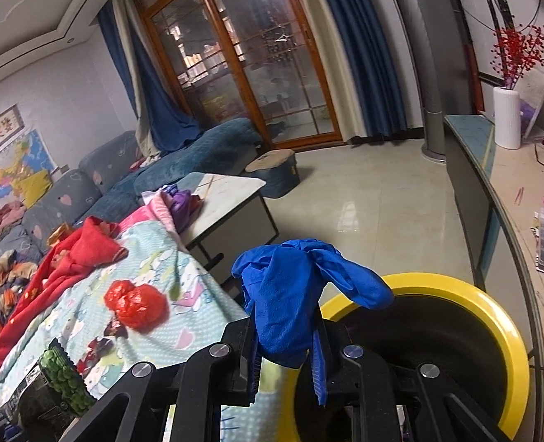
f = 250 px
**Q: distance between pixel (413, 198) and pixel (312, 432)?
(A) 0.61 meters (B) 1.26 meters**
B

**Which has the larger depth value, pixel (413, 198) or pixel (108, 118)?
(A) pixel (108, 118) (B) pixel (413, 198)**
A

**Nearer to camera: pixel (341, 66), or pixel (232, 212)?
(A) pixel (341, 66) (B) pixel (232, 212)**
B

**How much distance separates the camera from pixel (234, 54)?
(A) 0.93 meters (B) 4.36 meters (C) 0.43 meters (D) 2.02 meters**
D

**Estimate the true distance between pixel (297, 122) and pixel (232, 212).
(A) 0.90 meters (B) 1.79 meters**
B

**From pixel (341, 66), how far is pixel (234, 54)?
(A) 1.08 meters (B) 1.78 meters (C) 0.65 meters**
A

